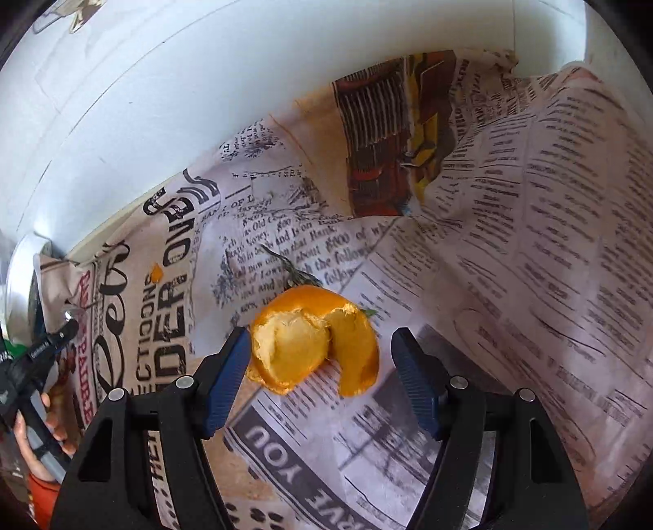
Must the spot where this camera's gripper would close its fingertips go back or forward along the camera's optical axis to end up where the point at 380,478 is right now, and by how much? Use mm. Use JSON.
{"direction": "back", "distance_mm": 29}

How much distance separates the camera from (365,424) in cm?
11.9

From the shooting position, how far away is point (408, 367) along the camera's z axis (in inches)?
3.61

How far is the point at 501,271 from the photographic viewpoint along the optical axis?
0.323 feet

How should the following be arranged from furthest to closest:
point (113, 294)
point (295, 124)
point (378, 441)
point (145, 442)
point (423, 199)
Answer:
point (113, 294) → point (295, 124) → point (423, 199) → point (378, 441) → point (145, 442)

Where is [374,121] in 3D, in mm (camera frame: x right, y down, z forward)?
(47, -127, 185)

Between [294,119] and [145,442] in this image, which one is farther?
[294,119]

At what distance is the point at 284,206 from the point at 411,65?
0.166 meters

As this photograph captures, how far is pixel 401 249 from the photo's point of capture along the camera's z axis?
0.155 meters

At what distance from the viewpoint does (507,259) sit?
0.096 m

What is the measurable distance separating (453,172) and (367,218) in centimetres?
7.0

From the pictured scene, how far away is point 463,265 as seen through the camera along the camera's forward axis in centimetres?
12.3

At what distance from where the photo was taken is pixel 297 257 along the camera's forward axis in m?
0.176

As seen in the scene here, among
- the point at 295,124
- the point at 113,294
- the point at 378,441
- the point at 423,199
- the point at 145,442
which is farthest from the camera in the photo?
the point at 113,294

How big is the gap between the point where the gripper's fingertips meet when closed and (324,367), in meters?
0.024

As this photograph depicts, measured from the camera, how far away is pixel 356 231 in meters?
0.165

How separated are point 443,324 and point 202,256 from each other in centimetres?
19.9

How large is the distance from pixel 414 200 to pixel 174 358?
224 millimetres

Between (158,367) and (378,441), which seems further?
(158,367)

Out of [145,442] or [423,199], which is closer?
[145,442]

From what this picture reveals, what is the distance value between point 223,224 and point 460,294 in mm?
200

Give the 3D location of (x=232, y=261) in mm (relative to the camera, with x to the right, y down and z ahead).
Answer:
(-70, -7, 196)

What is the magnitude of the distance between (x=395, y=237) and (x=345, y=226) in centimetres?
3.5

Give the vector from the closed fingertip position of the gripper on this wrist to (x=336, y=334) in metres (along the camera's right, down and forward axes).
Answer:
(0.008, -0.002, 0.002)

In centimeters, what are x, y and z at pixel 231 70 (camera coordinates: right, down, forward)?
(-6.9, -15.7, 14.2)

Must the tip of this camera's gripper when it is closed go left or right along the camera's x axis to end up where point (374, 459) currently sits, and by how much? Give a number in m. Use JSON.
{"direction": "right", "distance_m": 0.029}

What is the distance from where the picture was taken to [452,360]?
0.121 metres
